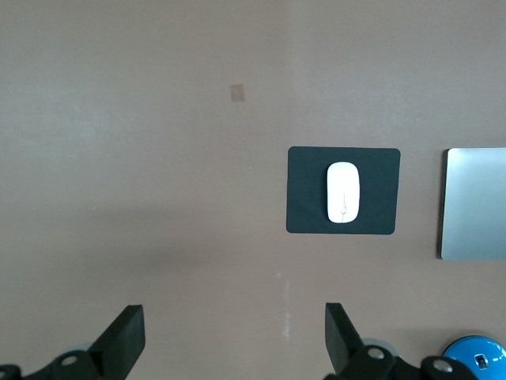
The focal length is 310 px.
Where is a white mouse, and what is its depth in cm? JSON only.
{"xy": [343, 184], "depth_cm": 55.8}
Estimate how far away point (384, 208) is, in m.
0.57
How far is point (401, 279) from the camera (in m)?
0.59
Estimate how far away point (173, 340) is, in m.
0.61
